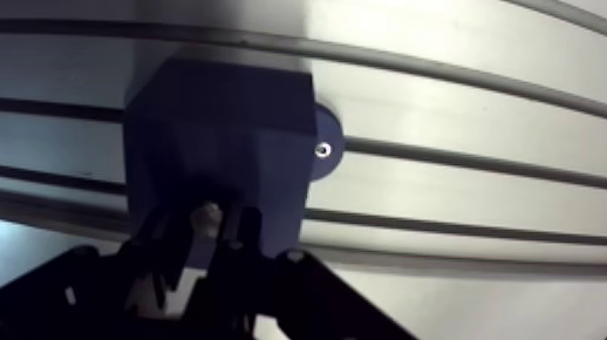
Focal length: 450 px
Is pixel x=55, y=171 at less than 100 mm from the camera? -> nope
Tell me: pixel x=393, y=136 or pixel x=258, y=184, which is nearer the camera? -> pixel x=258, y=184
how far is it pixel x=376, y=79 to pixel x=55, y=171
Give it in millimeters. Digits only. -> 199
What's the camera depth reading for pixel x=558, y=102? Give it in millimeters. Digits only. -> 236
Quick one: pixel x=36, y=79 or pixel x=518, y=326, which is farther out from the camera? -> pixel x=518, y=326
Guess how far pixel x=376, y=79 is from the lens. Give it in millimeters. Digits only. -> 225
